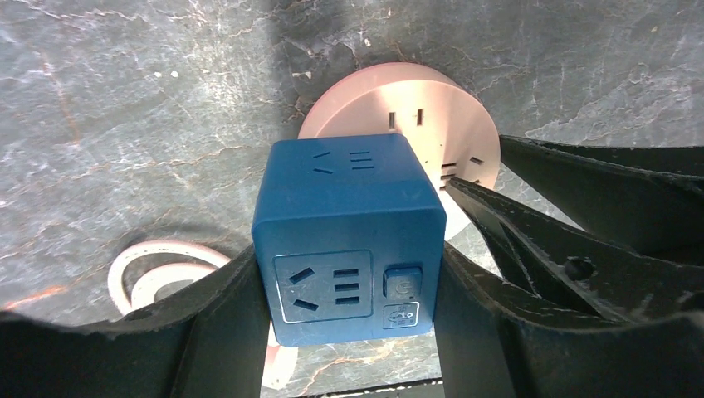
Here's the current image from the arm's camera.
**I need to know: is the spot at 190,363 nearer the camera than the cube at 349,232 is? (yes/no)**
Yes.

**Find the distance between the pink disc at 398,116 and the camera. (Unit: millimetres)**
Around 154 millimetres.

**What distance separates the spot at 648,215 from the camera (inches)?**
Around 5.0 inches.

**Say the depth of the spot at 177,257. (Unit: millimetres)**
Around 221 millimetres.

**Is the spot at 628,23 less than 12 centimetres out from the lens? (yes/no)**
No.

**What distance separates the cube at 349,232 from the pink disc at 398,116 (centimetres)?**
Around 6.8 centimetres.

